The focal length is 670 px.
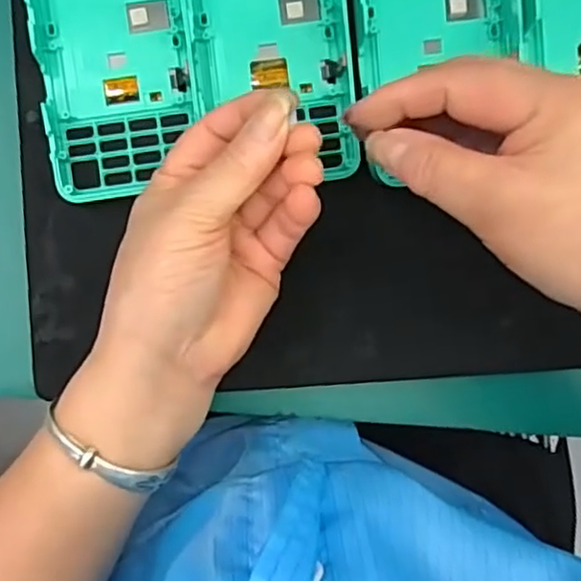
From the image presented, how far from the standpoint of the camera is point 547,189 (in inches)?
8.81

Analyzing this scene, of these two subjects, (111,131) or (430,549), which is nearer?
(430,549)

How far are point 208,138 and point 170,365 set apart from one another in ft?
0.313

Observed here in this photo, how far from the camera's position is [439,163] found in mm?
244

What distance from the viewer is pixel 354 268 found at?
0.339m

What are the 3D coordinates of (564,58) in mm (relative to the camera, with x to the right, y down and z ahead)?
(134, -115, 352)

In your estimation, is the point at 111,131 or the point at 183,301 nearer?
the point at 183,301

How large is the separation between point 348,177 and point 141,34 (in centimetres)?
12.6

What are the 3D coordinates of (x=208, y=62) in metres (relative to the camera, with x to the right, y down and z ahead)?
(-0.042, -0.114, 0.332)

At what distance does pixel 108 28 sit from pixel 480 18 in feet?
0.612

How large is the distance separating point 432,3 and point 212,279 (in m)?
0.193

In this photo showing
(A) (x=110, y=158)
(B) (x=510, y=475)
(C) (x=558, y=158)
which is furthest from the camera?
(B) (x=510, y=475)

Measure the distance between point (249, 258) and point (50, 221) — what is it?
0.366 ft

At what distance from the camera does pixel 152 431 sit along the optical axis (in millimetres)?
261

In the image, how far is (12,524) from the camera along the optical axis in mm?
258

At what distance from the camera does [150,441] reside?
10.31 inches

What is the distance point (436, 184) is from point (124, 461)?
0.160 metres

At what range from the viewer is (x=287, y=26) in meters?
0.339

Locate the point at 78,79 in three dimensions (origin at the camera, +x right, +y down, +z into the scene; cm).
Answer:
(-10.6, -10.5, 32.5)

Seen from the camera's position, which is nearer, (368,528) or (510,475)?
(368,528)

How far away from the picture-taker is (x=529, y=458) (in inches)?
17.39

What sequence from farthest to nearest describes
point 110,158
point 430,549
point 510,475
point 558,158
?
point 510,475, point 110,158, point 430,549, point 558,158

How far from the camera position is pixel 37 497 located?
258 mm
